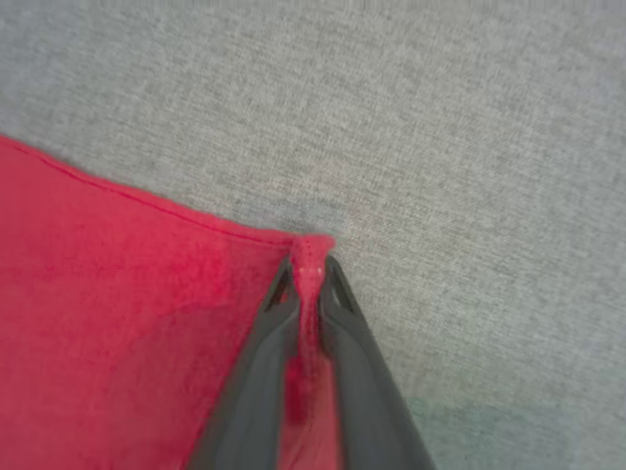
- Quick one: how much further out is the point at (129, 82) than the point at (332, 338)? (in inches) No need to be exact. Return JSON.
- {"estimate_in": 1}
- What depth does the camera see the point at (53, 179) at? (in inches) No need to be exact. Return JSON.
- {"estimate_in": 4}
- Distance from camera to the point at (415, 347): does it exceed 1.8 inches? Return JSON.
- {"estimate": true}
- Could you tell me how far apart the point at (129, 82) and the point at (339, 302) really are? (in inches) No need to be exact. Return JSON.
- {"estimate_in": 4}
